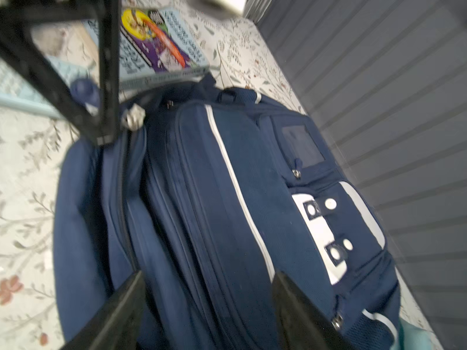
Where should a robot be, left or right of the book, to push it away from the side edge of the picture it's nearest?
left
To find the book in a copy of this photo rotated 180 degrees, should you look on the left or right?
right
